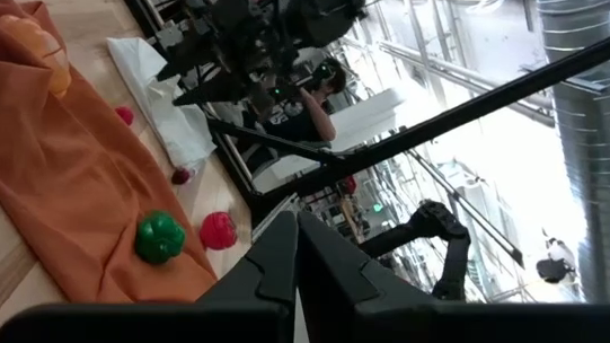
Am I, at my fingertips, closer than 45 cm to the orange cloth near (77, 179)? Yes
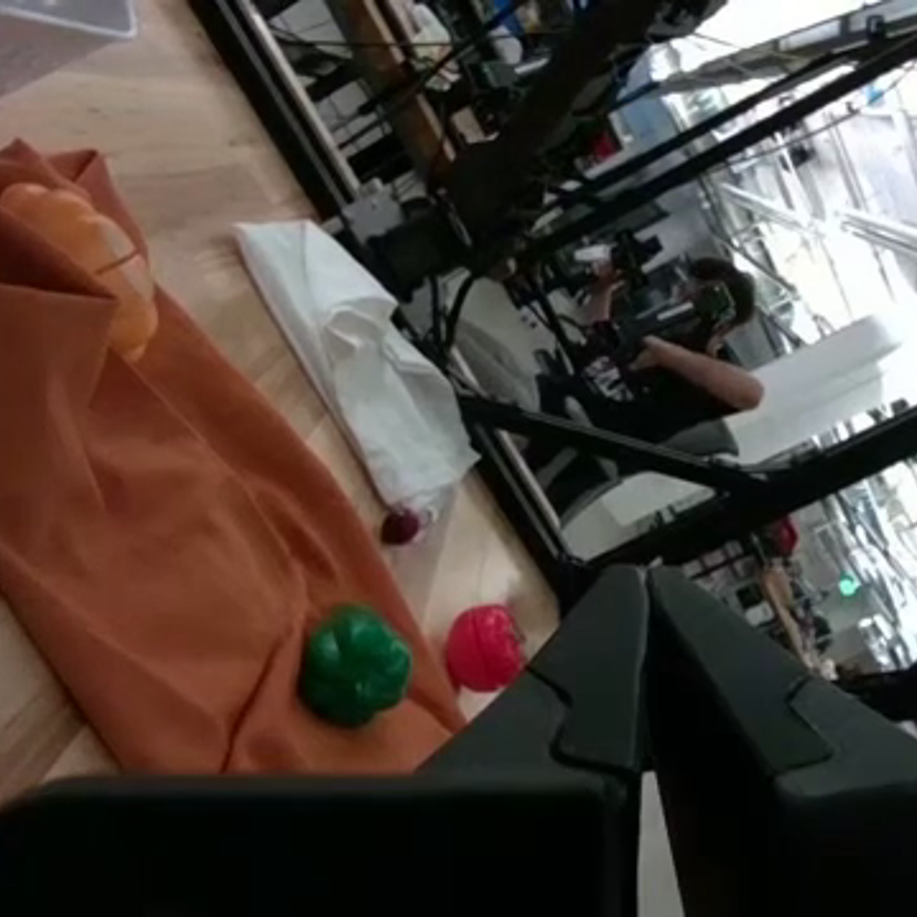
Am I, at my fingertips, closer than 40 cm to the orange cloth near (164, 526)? Yes
